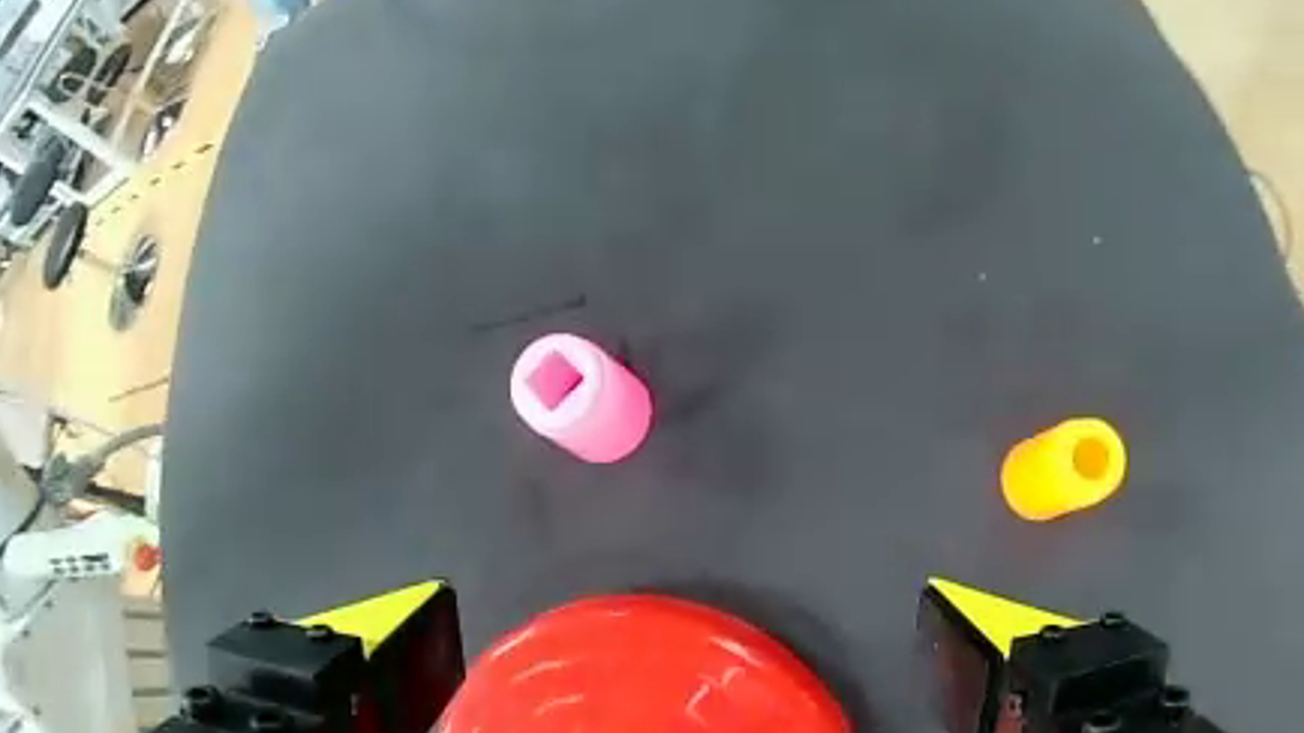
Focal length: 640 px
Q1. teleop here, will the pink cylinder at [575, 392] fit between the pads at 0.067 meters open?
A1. Yes

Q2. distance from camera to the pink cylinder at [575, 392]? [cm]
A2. Around 22.6 centimeters

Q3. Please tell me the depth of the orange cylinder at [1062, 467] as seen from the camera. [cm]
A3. Around 17.4 centimeters

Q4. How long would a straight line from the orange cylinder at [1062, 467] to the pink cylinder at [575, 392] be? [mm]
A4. Around 167 millimeters

